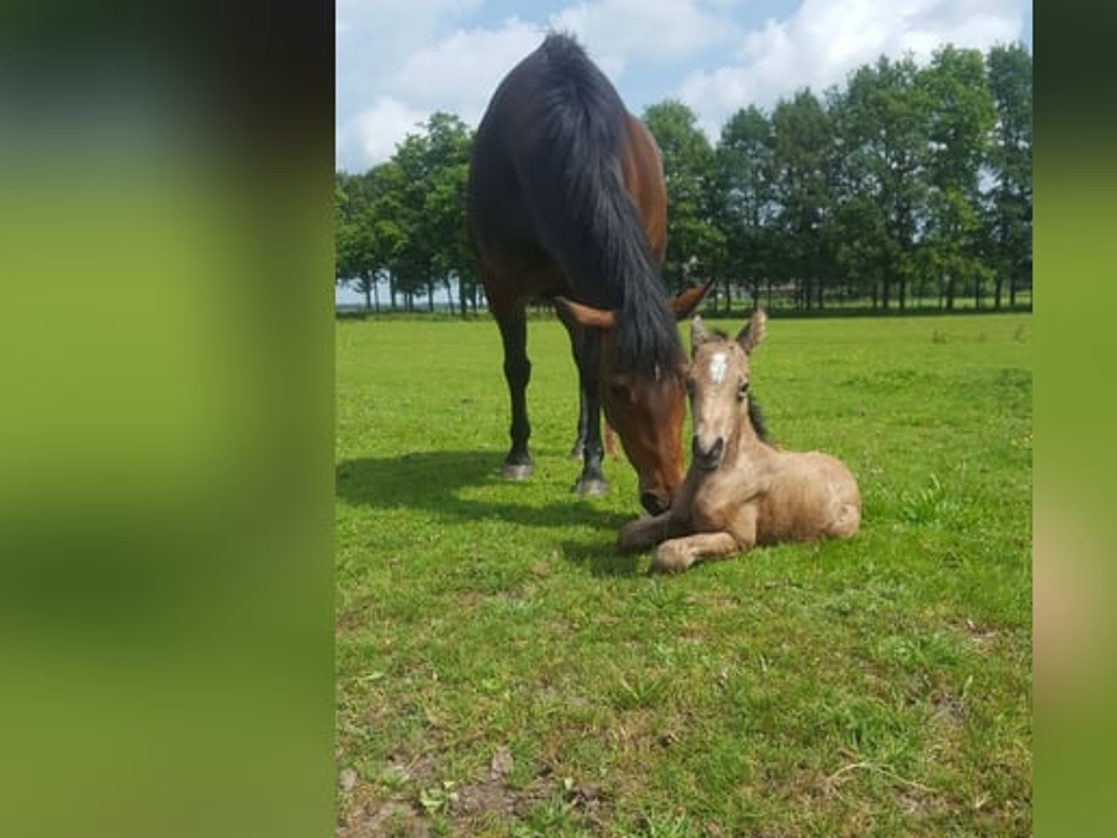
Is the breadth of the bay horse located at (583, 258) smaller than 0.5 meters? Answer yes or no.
No
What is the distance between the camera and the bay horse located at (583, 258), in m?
3.07 meters
